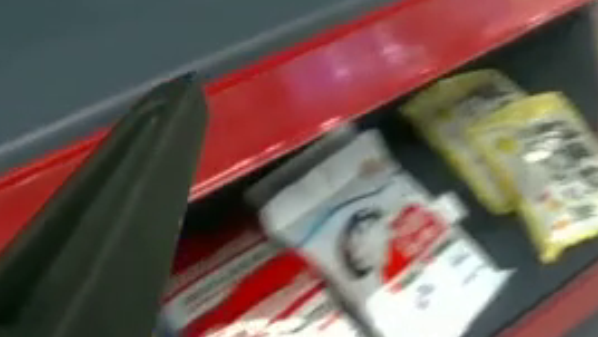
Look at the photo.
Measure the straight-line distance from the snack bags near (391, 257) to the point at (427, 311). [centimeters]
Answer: 5.9 centimetres or so.
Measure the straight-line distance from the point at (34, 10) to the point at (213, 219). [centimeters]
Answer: 44.3 centimetres or so.
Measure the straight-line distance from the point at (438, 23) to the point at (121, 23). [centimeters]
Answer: 14.1 centimetres or so.
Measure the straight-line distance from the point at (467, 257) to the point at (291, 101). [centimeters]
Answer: 41.5 centimetres or so.
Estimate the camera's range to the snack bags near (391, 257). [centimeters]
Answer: It's 67.3 centimetres away.
